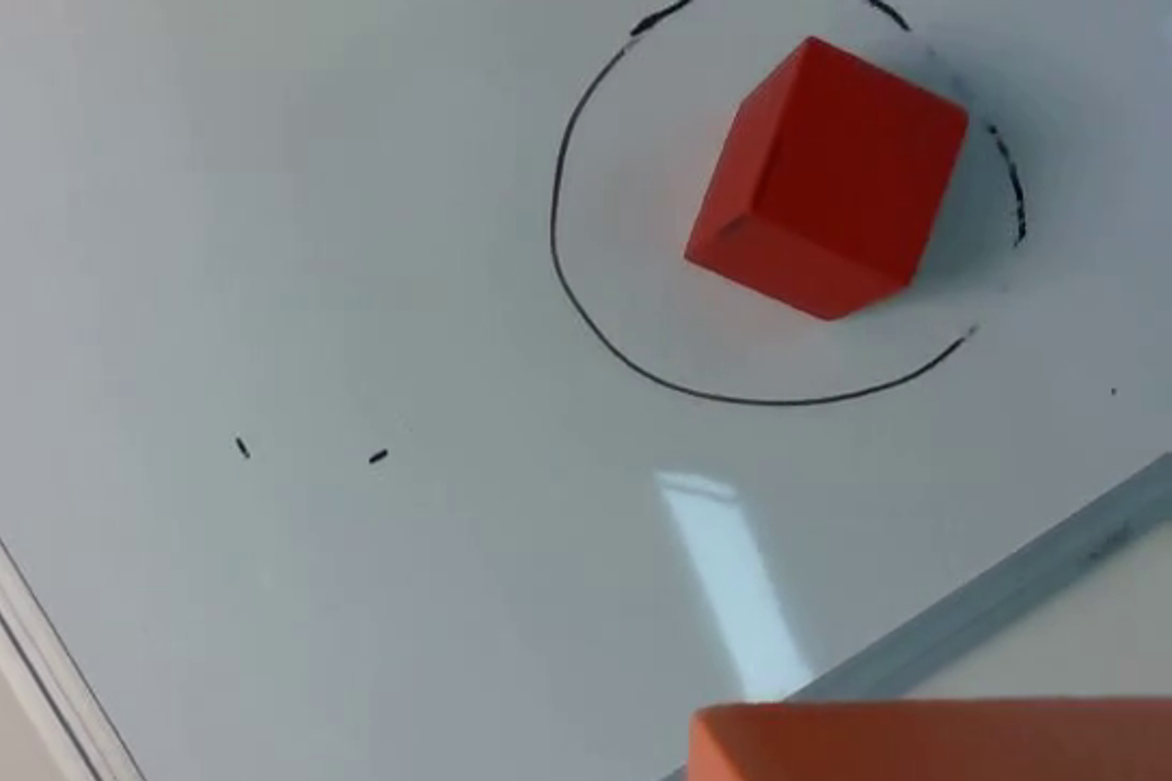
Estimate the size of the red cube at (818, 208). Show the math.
Real size ≈ 6.8 cm
Edges: (780, 298), (878, 70)
Size in the image = √((878 - 780)² + (298 - 70)²) = 248 px
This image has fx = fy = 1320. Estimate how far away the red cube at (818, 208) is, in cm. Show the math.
Depth = focal length × real size / size in the image = 1320 × 6.8 / 248 = 36.2 cm
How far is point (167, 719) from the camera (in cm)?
36.6
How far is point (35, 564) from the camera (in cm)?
36.2
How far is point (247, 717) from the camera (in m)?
0.37
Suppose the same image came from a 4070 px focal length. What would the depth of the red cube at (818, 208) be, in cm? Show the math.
Depth = focal length × real size / size in the image = 4070 × 6.8 / 248 = 111.6 cm
